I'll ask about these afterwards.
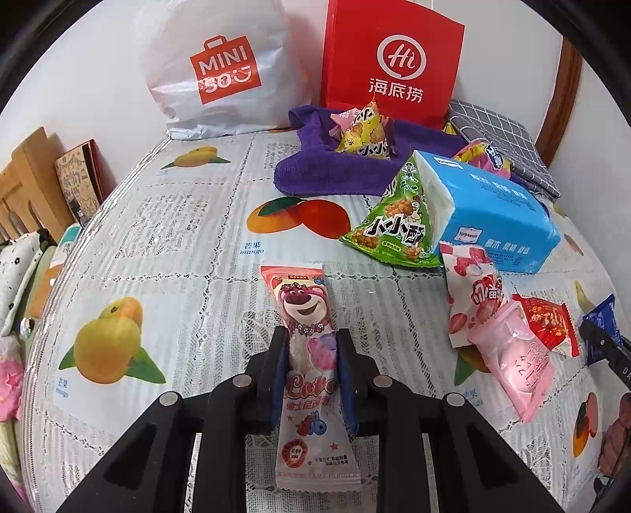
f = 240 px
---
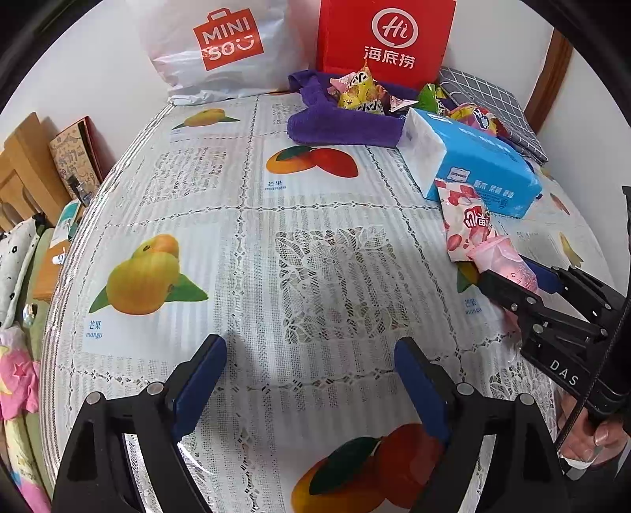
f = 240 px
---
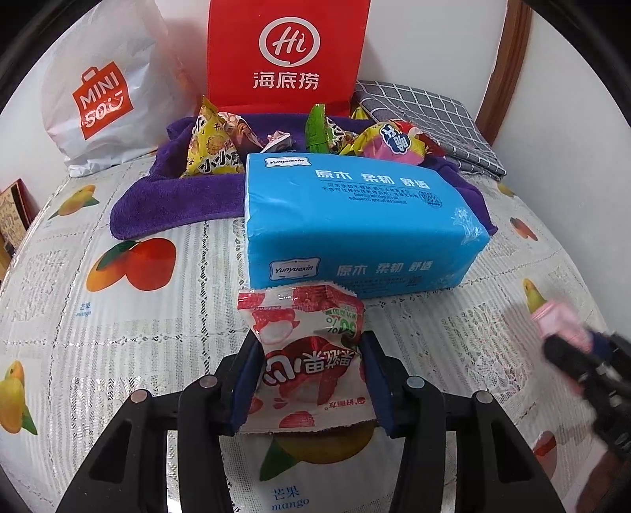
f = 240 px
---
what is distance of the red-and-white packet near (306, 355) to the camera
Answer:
In this image, the depth of the red-and-white packet near (306, 355) is roughly 9.5 cm.
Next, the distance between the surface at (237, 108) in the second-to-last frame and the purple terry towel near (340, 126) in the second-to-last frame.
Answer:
Measured point to point, the surface at (237, 108) in the second-to-last frame and the purple terry towel near (340, 126) in the second-to-last frame are 16.7 cm apart.
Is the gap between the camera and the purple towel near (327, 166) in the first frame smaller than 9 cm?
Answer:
nope
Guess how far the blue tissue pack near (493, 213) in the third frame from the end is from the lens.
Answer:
The camera sees the blue tissue pack near (493, 213) in the third frame from the end at a depth of 13.0 cm.
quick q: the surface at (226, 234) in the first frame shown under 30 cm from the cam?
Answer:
yep
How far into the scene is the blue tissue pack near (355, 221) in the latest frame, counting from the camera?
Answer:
The range from the camera to the blue tissue pack near (355, 221) in the latest frame is 10.8 cm.
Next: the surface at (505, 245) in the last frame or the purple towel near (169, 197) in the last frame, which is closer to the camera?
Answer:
Depth-wise, of the surface at (505, 245) in the last frame and the purple towel near (169, 197) in the last frame, the nearer is the purple towel near (169, 197) in the last frame.
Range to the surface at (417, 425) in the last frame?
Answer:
The z-distance from the camera to the surface at (417, 425) in the last frame is 5.6 cm.
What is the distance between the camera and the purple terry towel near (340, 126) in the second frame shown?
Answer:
The purple terry towel near (340, 126) in the second frame shown is at a depth of 20.8 cm.
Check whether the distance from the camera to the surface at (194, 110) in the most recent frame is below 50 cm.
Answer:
yep
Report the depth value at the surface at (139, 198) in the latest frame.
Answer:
The surface at (139, 198) in the latest frame appears at a camera distance of 14.4 cm.
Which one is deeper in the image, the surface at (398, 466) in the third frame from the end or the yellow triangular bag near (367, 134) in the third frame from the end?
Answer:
Of the yellow triangular bag near (367, 134) in the third frame from the end and the surface at (398, 466) in the third frame from the end, the more distant from the viewpoint is the yellow triangular bag near (367, 134) in the third frame from the end.
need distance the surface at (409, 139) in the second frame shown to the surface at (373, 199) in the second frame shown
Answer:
A straight line from the surface at (409, 139) in the second frame shown to the surface at (373, 199) in the second frame shown would be 9.3 cm long.
